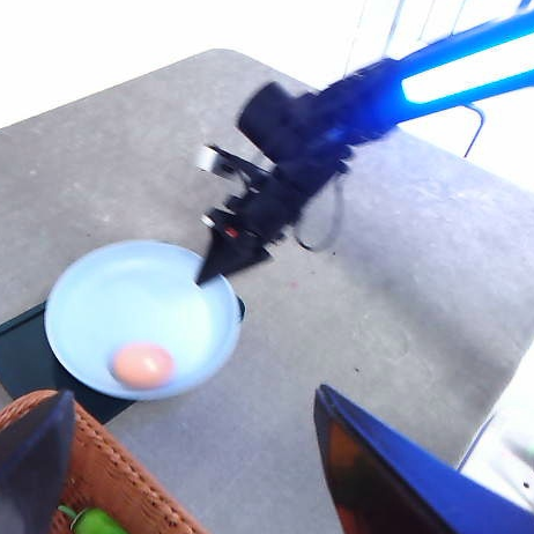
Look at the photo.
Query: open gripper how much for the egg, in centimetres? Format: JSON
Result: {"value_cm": 6.4}
